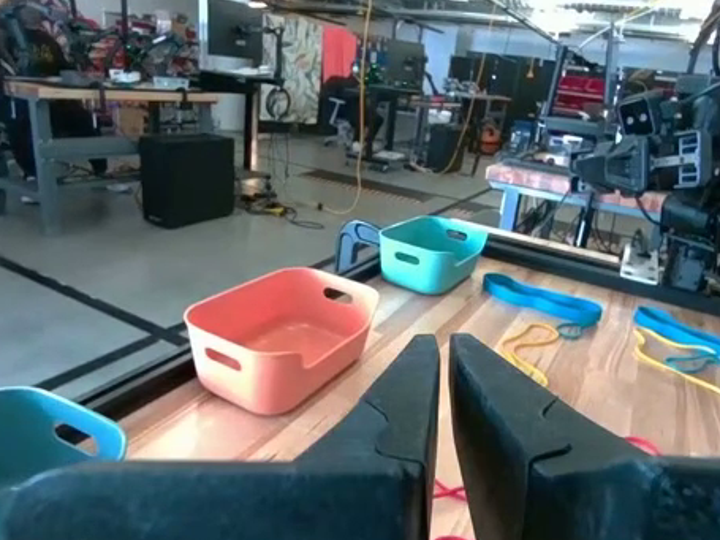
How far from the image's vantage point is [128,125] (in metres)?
3.685

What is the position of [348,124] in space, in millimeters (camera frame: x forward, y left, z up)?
(5429, 106, 1533)

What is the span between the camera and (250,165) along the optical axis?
466.5 cm

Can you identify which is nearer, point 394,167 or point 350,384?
point 350,384

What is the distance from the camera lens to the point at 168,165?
132.66 inches

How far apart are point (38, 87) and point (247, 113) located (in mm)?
1825

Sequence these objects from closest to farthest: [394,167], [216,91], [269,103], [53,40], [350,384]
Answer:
[350,384] < [53,40] < [216,91] < [269,103] < [394,167]

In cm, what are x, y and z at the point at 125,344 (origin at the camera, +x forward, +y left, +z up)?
(210.2, 92.2, -29.5)

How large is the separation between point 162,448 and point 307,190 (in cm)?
454.9

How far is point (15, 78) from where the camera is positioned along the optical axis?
2.972m

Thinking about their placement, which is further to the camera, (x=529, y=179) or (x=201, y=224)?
(x=201, y=224)

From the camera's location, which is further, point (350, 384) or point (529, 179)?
point (529, 179)

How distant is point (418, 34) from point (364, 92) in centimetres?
89.0

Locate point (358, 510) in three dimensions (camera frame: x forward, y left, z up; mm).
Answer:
(36, 0, -17)

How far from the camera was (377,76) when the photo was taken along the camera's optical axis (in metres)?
5.179

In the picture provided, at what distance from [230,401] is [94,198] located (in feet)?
13.362

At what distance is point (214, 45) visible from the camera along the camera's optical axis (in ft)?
12.638

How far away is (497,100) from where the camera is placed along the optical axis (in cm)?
496.8

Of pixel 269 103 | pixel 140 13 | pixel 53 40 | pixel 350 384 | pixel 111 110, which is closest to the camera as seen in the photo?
pixel 350 384

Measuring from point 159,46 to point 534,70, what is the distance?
335.7 cm

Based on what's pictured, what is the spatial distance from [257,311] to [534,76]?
516.9 centimetres

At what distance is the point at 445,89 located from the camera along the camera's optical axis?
17.099 feet

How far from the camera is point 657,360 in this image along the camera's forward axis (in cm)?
50.7
